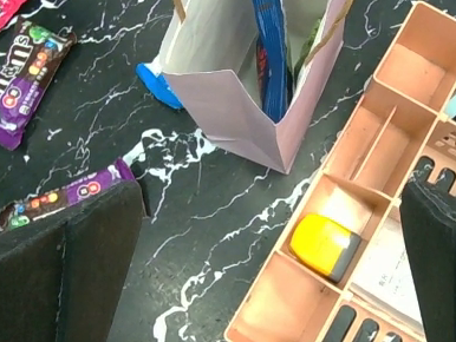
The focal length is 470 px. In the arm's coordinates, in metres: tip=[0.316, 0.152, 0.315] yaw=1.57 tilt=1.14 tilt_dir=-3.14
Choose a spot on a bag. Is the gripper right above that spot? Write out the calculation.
Bag: pixel (206, 60)
Where the gripper would land: (282, 232)
Gap right in the picture ≈ -0.056 m
Gap up in the picture ≈ 0.121 m
Picture right, in the arm's axes = (cos(yaw), sin(yaw)) = (cos(1.57), sin(1.57)) = (0.001, 1.000)
Picture up, in the arm's axes = (-sin(yaw), cos(yaw)) = (-1.000, 0.001)
Move = gap right · picture right + gap up · picture up = -0.056 · (0.001, 1.000) + 0.121 · (-1.000, 0.001) = (-0.121, -0.056) m
Target = tip + move = (0.316, 0.152) + (-0.121, -0.056) = (0.195, 0.096) m
Length of the move = √((-0.121)² + (-0.056)²) = 0.133 m
Lined up (within 0.02 m)? 0.133 ≥ 0.02, so no
